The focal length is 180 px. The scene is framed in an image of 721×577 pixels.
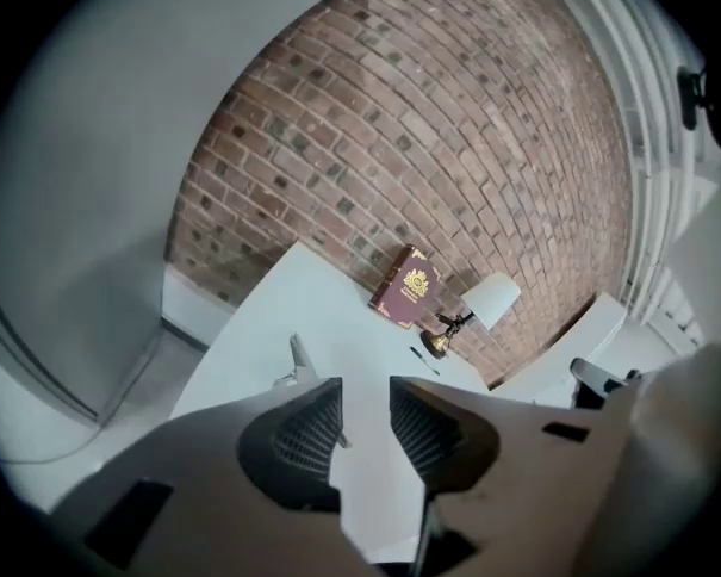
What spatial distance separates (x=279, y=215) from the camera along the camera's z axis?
1.545 ft

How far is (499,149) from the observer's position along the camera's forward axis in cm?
38.3

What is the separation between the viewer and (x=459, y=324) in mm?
601

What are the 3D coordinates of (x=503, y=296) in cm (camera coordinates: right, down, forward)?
(46.9, 2.7, 49.7)

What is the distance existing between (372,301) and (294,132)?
50.5 centimetres

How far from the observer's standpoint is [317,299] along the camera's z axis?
0.384 m

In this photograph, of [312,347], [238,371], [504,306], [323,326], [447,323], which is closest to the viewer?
[238,371]

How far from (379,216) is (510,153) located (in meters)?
0.491

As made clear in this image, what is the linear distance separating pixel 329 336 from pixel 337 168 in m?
0.415

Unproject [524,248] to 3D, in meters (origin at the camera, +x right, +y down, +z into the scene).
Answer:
(0.671, -0.162, 0.568)

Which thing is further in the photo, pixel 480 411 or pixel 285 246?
pixel 285 246

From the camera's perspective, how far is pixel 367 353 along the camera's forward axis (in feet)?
1.223

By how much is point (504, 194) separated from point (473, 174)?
14.7cm

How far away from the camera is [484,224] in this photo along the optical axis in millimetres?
517

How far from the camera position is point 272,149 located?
375mm

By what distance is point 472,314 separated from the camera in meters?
0.579

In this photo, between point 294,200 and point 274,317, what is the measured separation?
0.346m

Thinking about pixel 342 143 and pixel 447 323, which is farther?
pixel 447 323

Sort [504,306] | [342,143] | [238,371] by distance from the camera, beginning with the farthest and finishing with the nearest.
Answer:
1. [504,306]
2. [342,143]
3. [238,371]

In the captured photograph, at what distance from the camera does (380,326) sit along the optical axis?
50.2 cm

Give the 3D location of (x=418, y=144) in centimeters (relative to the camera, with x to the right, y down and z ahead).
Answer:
(15.5, -38.6, 39.1)

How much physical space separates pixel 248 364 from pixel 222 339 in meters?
0.045

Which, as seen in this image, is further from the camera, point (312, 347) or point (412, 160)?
point (412, 160)
